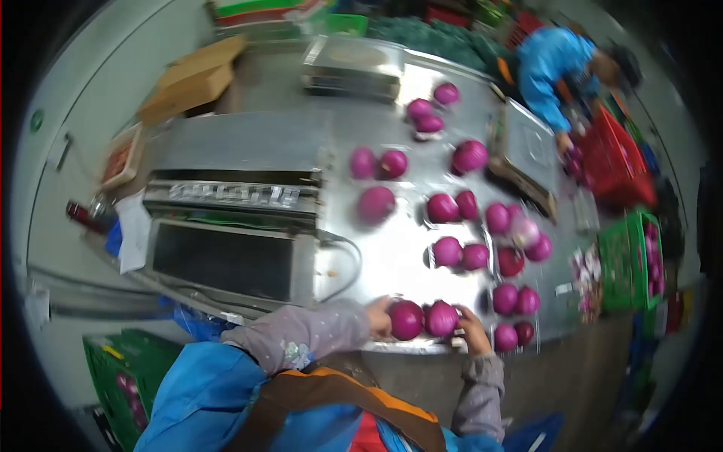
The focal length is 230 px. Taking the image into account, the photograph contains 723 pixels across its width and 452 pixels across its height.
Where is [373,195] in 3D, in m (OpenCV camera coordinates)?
(0.022, -0.060, 0.526)

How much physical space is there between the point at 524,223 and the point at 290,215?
55.6 centimetres

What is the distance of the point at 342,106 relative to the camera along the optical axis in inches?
27.56

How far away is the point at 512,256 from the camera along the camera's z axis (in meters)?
0.518

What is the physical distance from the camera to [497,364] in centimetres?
32.7

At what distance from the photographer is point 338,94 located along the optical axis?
0.678 metres

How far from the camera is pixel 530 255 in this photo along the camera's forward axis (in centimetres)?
49.9

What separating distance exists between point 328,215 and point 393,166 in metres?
0.207

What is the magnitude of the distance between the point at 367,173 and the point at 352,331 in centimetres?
37.6

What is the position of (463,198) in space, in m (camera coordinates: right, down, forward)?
(0.265, -0.061, 0.576)

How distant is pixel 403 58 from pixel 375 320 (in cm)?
88.7

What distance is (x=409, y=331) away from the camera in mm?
448

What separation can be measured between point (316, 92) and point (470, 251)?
2.208 feet

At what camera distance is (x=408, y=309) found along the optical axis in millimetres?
460

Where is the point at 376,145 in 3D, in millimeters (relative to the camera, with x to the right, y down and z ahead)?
(43, -255, 757)

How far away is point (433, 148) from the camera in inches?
26.15

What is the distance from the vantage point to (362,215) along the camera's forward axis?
0.542 metres
